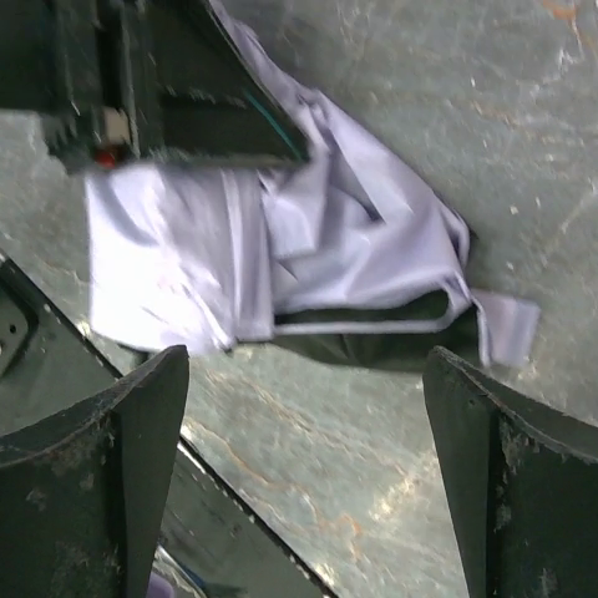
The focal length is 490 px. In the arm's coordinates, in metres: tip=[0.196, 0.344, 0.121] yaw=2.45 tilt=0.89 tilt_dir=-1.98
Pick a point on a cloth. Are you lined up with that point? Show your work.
Cloth: at (209, 256)
Spot straight below the gripper: (364, 330)
Error right in the picture ≈ -0.054 m
Error up in the picture ≈ 0.034 m
Picture right, in the arm's axes = (cos(yaw), sin(yaw)) = (cos(2.45), sin(2.45)) = (-0.770, 0.638)
Picture up, in the arm's axes = (-sin(yaw), cos(yaw)) = (-0.638, -0.770)
Move = error right × picture right + error up × picture up = -0.054 × (-0.770, 0.638) + 0.034 × (-0.638, -0.770) = (0.020, -0.061) m
Goal = tip + move = (0.196, 0.344) + (0.020, -0.061) = (0.216, 0.283) m
Length of the move = √(0.020² + (-0.061)²) = 0.064 m
Lined up (within 0.02 m)? 0.064 ≥ 0.02, so no
